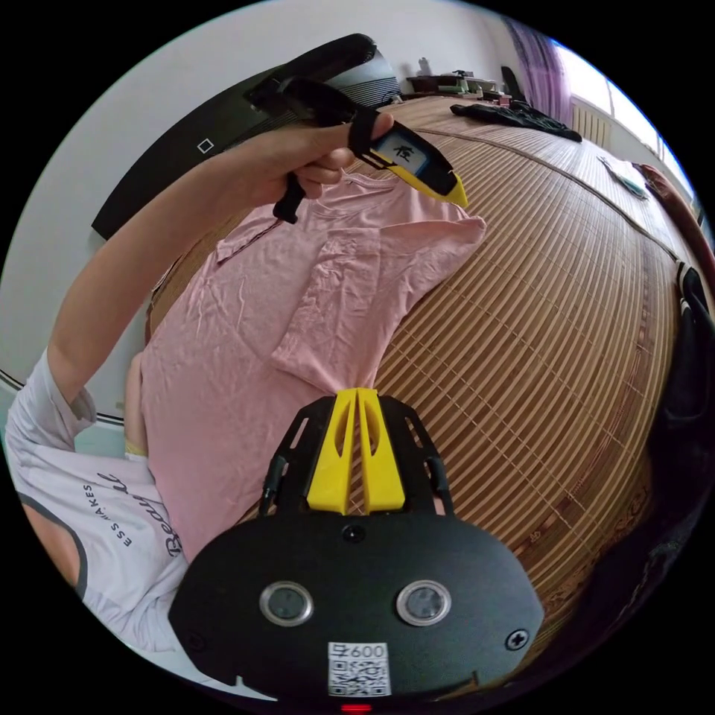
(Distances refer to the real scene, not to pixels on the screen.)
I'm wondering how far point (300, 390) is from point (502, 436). Approximately 36.7 centimetres.
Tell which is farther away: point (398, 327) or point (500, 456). Point (398, 327).
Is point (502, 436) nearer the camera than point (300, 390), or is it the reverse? Point (502, 436).
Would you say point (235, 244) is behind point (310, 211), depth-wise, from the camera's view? Yes.
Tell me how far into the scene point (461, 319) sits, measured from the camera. Approximately 34.1 centimetres.
